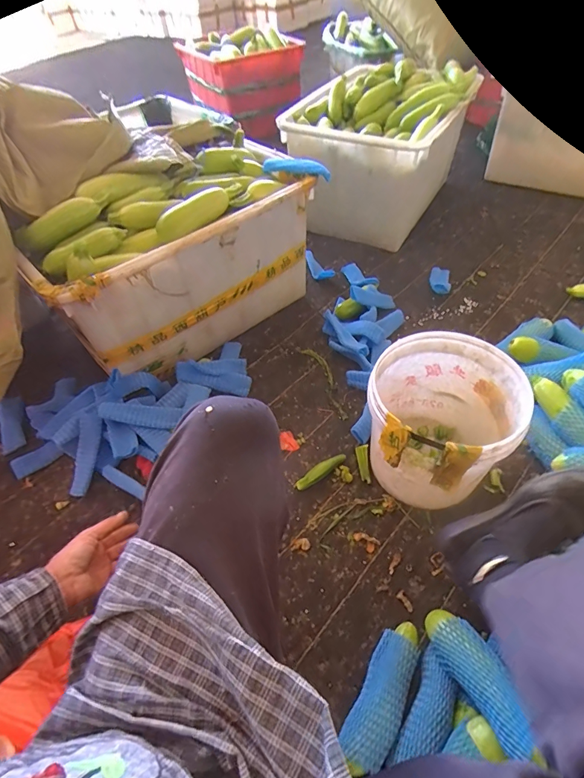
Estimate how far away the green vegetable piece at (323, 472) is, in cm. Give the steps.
Endpoints: (295, 489), (343, 454)
True span ≈ 12.6 cm
Span in pixels = √((343 − 295)² + (489 − 454)²) = 59 px
Focal length ≈ 400 px
Distance = focal length × true span / span in pixels = 400 × 12.6 / 59 = 85.4 cm
